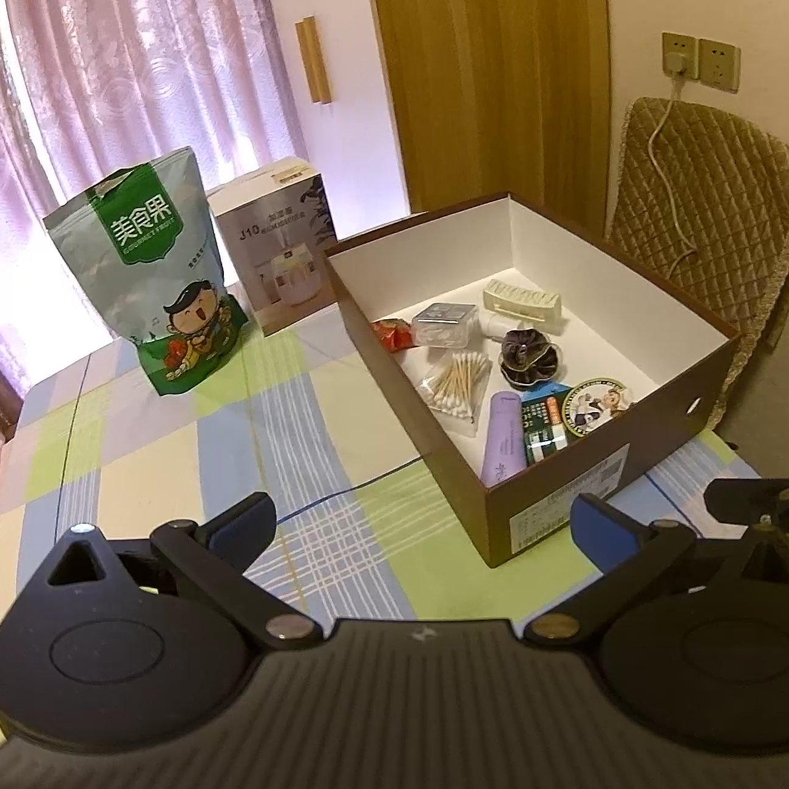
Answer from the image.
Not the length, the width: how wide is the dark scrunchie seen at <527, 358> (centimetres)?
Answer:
Approximately 5.8 cm.
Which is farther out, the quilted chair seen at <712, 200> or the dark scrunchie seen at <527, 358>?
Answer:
The quilted chair.
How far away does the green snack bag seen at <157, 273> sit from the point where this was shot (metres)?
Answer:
Approximately 0.415 m.
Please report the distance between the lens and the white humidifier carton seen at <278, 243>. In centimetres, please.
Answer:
Approximately 48.4 cm.
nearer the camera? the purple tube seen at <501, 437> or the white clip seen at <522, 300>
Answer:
The purple tube.
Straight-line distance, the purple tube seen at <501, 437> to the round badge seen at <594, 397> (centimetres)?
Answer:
Approximately 9.3 cm.
